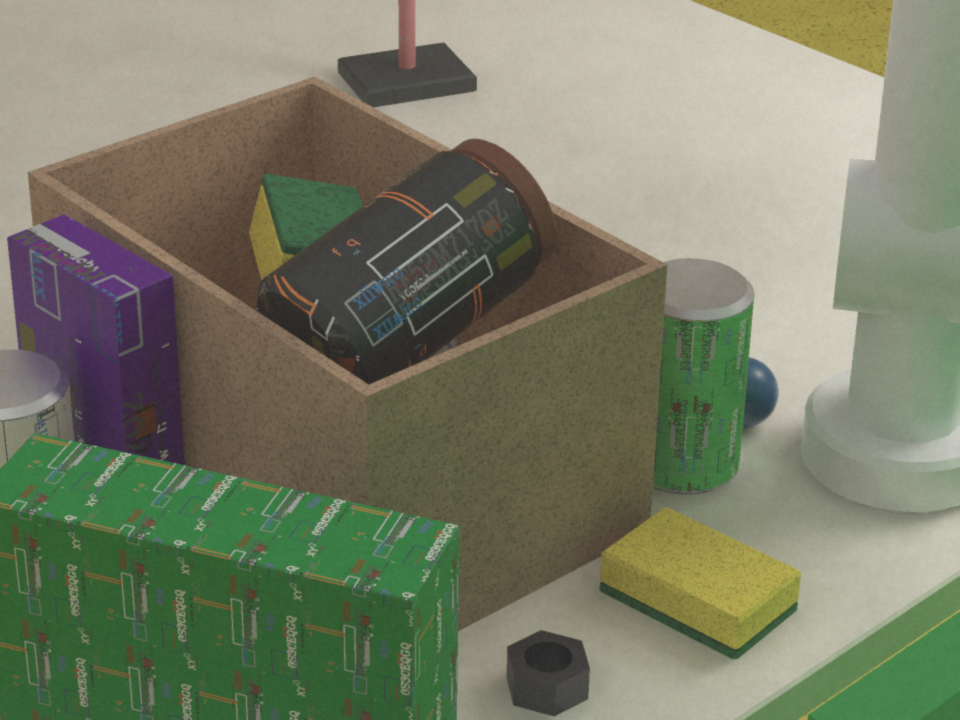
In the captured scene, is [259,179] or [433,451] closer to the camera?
[433,451]

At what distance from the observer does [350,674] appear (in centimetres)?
101.9

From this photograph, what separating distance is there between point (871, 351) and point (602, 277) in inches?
6.61

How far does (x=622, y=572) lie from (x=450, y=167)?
0.764 feet

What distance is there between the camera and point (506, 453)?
3.899 feet

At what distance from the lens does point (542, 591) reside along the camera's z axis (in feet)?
4.11

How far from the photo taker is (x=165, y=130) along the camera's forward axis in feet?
4.39

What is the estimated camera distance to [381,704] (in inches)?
40.22

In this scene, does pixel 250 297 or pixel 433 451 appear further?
pixel 250 297

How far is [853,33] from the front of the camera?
3390mm

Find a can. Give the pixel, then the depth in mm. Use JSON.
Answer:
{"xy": [702, 376], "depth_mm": 1287}

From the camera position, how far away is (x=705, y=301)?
1.28 metres

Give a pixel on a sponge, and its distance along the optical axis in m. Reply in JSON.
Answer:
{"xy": [700, 582], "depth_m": 1.218}

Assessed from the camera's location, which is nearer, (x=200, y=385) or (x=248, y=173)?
(x=200, y=385)

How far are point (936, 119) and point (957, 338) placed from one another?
142 millimetres

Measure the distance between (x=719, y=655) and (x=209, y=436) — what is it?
291 mm

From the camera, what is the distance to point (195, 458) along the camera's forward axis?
125.4 cm

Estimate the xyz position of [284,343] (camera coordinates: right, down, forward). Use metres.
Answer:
(-0.096, -0.008, 1.141)

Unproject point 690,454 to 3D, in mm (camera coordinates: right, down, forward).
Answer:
(118, 53, 1314)
